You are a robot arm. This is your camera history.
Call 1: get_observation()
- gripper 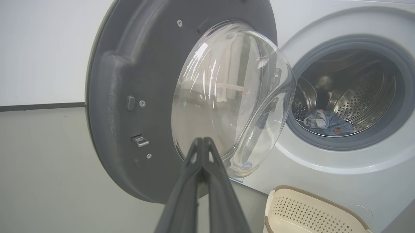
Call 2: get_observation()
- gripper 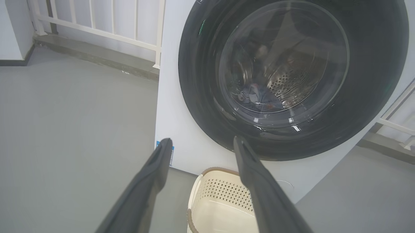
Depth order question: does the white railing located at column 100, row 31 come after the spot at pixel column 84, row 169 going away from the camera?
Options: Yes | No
Yes

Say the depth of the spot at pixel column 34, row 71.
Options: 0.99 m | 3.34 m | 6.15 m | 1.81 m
0.99 m

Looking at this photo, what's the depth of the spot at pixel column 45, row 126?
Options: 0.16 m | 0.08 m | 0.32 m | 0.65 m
0.65 m

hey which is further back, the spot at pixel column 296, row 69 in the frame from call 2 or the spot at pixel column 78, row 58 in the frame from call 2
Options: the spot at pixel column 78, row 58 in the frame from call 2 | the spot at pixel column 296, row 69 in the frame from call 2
the spot at pixel column 78, row 58 in the frame from call 2

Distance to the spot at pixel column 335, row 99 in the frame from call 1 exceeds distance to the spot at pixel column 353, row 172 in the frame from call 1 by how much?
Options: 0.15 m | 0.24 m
0.24 m

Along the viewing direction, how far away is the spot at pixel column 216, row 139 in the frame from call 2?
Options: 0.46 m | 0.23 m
0.46 m

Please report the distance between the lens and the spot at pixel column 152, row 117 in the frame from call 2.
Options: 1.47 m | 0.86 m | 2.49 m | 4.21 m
0.86 m

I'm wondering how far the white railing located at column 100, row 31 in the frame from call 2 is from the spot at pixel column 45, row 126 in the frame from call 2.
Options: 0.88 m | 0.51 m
0.88 m

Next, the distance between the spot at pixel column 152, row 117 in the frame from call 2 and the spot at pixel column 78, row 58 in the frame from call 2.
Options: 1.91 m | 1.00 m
1.00 m

